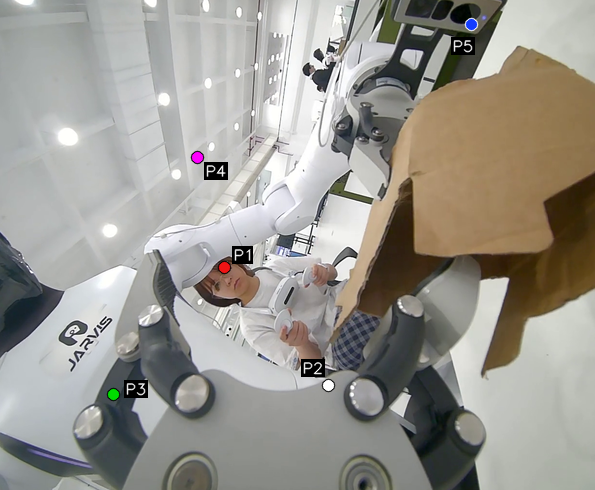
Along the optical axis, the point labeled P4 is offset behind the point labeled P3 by five hundred centimetres.
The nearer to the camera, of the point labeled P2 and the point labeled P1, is the point labeled P2.
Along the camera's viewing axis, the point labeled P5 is fourteen centimetres out.
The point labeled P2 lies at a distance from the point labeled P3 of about six centimetres.
